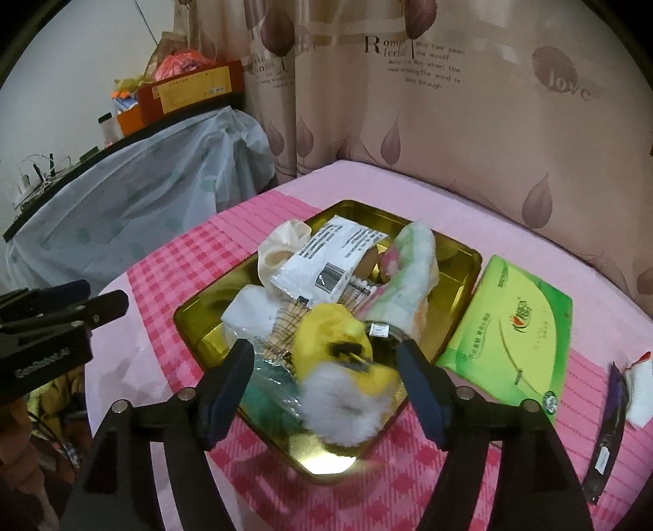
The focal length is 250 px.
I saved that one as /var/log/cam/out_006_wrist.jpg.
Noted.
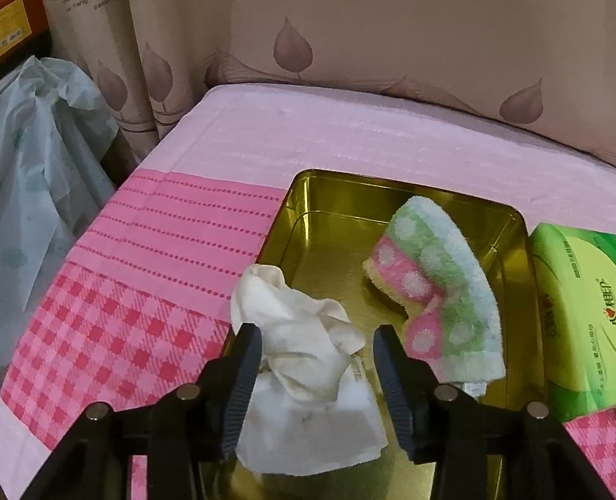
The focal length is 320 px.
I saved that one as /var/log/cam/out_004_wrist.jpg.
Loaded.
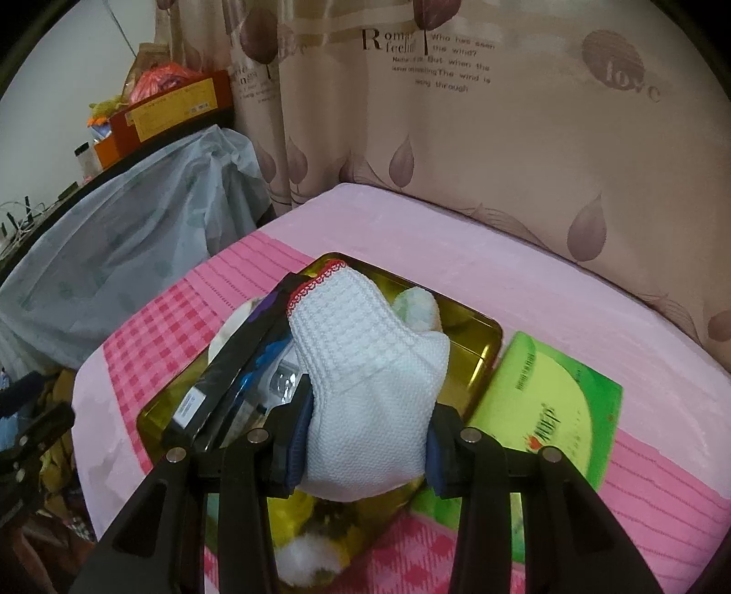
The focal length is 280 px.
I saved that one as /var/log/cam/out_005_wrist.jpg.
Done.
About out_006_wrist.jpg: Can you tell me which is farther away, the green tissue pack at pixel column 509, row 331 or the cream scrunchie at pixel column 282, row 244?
The cream scrunchie.

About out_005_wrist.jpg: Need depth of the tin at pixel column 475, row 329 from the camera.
~203 mm.

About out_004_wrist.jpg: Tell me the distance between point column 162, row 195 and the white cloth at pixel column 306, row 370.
~240 mm.

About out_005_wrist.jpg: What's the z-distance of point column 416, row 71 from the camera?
~275 mm.

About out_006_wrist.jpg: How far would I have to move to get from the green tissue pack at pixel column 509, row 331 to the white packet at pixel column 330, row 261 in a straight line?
~141 mm.

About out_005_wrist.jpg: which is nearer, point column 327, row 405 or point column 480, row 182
Point column 327, row 405.

